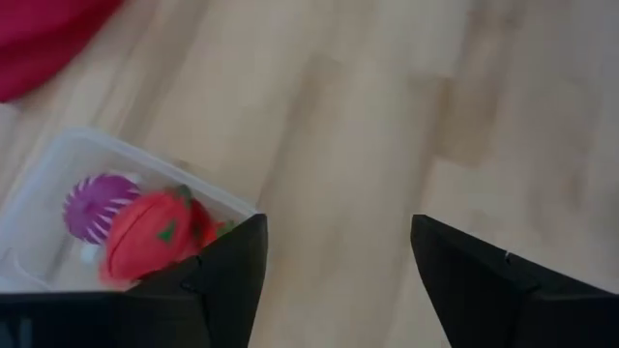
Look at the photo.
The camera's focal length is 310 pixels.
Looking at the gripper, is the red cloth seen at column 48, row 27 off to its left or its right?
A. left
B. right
A
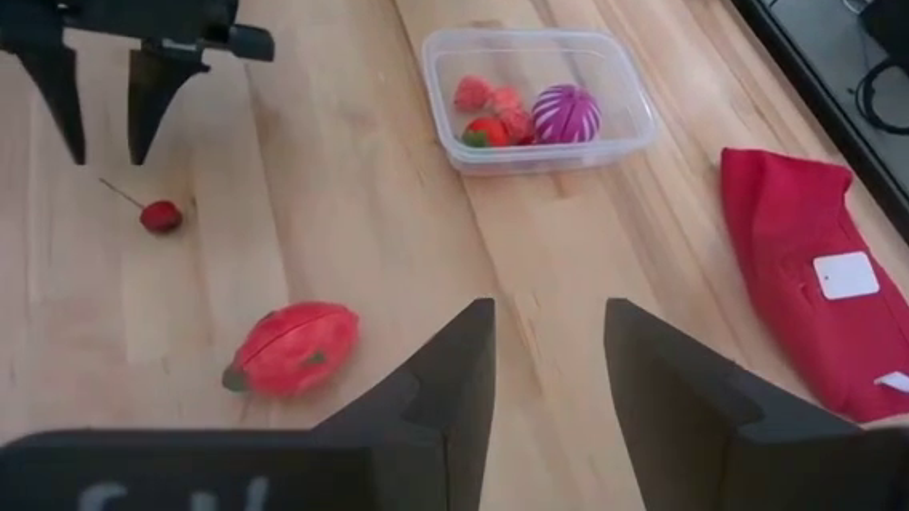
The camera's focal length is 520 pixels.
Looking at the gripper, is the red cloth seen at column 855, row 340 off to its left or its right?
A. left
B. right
B
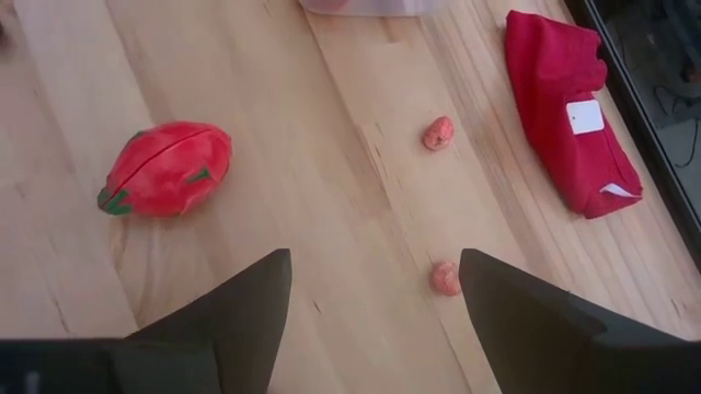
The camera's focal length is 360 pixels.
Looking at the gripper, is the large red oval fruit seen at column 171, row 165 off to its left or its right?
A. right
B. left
B
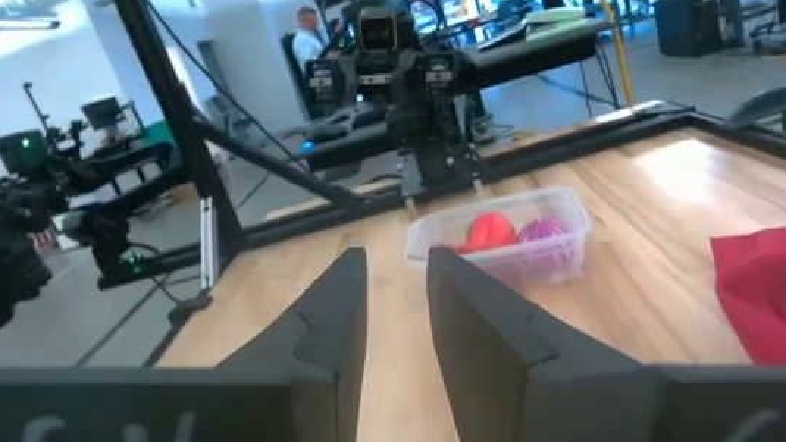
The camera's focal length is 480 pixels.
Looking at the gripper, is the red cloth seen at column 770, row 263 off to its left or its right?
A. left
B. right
B
